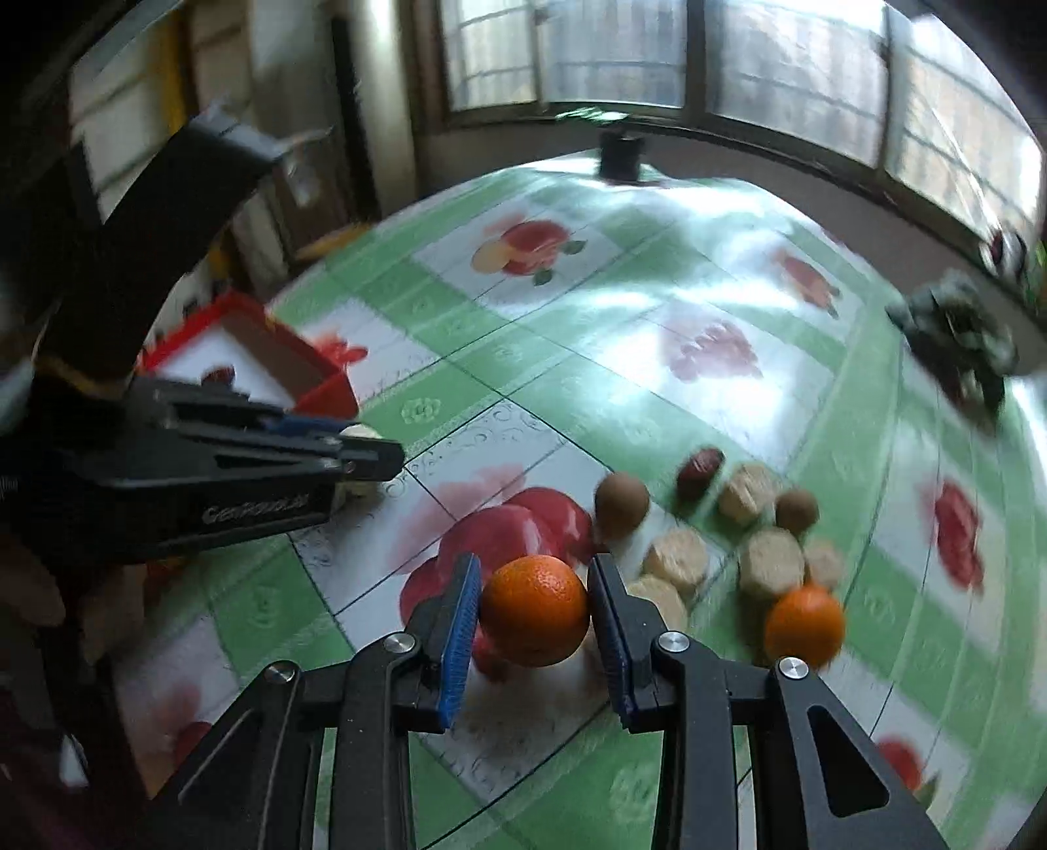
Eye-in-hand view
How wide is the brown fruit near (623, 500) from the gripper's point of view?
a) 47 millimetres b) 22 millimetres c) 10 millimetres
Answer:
b
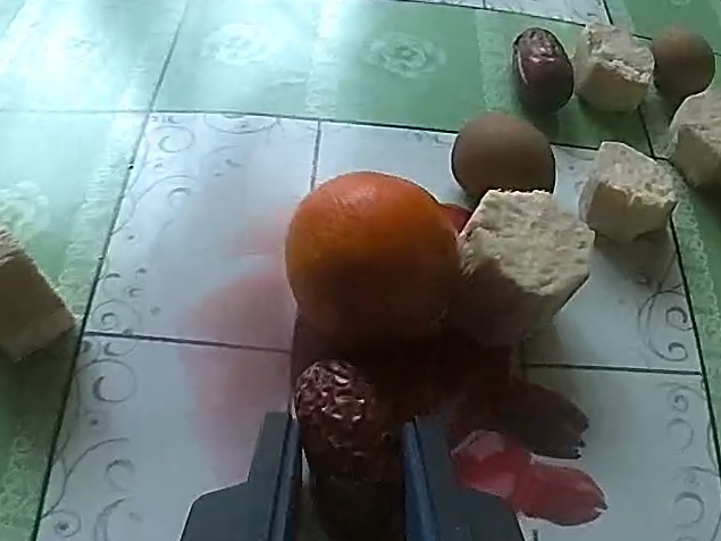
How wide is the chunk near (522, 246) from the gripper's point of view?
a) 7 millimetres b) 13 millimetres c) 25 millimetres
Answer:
c
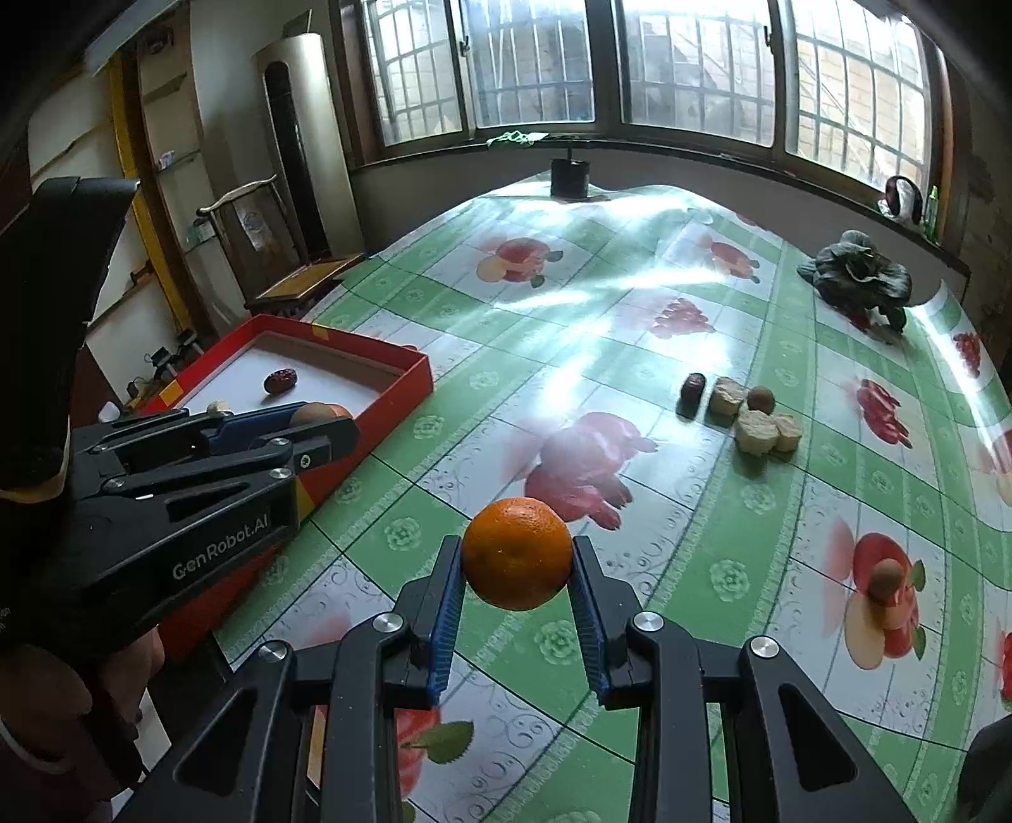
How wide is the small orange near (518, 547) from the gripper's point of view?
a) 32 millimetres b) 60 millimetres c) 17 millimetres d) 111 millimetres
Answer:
a
